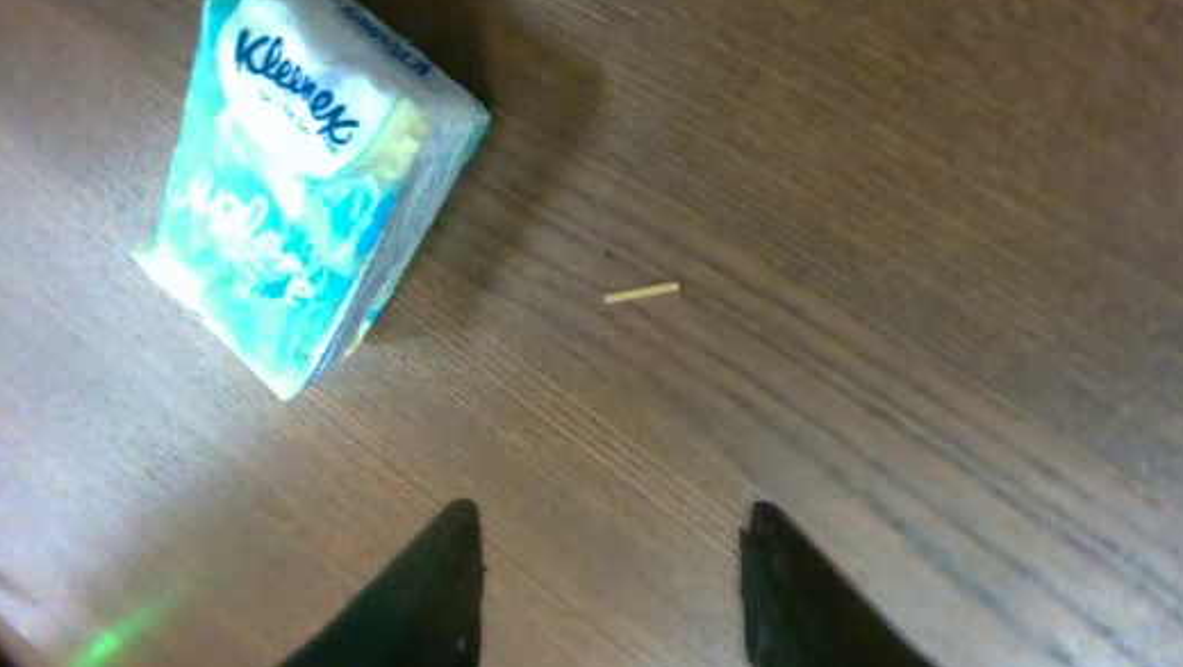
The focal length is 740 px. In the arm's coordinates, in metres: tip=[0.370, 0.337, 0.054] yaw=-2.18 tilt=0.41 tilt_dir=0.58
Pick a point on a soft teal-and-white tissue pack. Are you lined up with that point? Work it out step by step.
Soft teal-and-white tissue pack: pixel (333, 130)
Where the gripper would land: (719, 365)
Error right in the picture ≈ -0.057 m
Error up in the picture ≈ 0.048 m
Picture right, in the arm's axes = (cos(yaw), sin(yaw)) = (cos(-2.18), sin(-2.18)) = (-0.572, -0.820)
Picture up, in the arm's axes = (-sin(yaw), cos(yaw)) = (0.820, -0.572)
Move = error right · picture right + error up · picture up = -0.057 · (-0.572, -0.820) + 0.048 · (0.820, -0.572) = (0.072, 0.019) m
New position = tip + move = (0.370, 0.337) + (0.072, 0.019) = (0.442, 0.356) m
Distance to move = √(0.072² + 0.019²) = 0.074 m
Lined up (within 0.02 m)? 0.074 ≥ 0.02, so no
